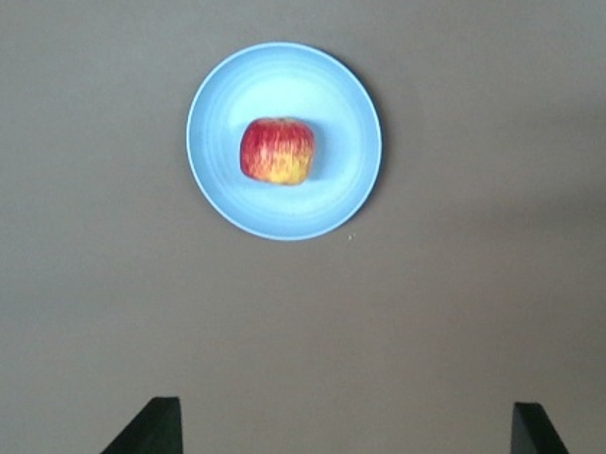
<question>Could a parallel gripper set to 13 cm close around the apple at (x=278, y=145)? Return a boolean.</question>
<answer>True</answer>
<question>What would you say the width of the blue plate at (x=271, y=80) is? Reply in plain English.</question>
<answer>Just about 19.8 cm.</answer>
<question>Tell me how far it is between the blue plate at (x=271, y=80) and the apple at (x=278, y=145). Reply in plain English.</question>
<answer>Around 9.1 cm.</answer>
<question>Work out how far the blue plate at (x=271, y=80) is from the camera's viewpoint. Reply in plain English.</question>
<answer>About 56.7 cm from the camera.</answer>
